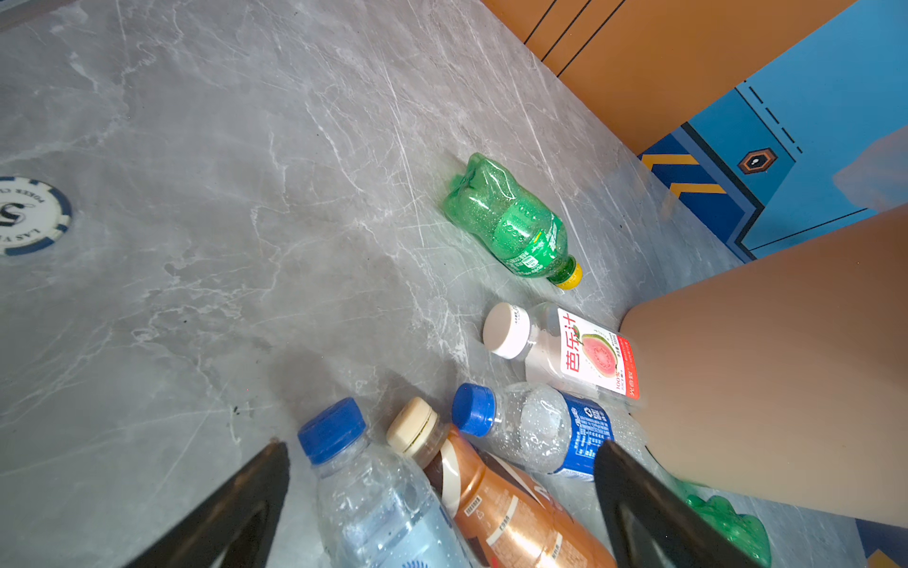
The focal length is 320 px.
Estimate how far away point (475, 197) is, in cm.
25.2
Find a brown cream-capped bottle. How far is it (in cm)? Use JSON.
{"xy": [495, 511], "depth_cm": 18.2}
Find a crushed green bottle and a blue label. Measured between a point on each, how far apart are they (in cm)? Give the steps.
Crushed green bottle: pixel (511, 226), depth ≈ 26.5 cm
Blue label: pixel (586, 435), depth ≈ 22.2 cm
Offset across the image ≈ 14.9 cm
Depth offset = 26.5 - 22.2 = 4.3 cm
Distance = sqrt(offset across the image^2 + depth offset^2) = sqrt(14.9^2 + 4.3^2) = 15.5 cm
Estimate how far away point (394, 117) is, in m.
0.310
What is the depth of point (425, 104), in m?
0.337
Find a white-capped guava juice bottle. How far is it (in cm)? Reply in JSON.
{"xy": [584, 354], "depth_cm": 26.0}
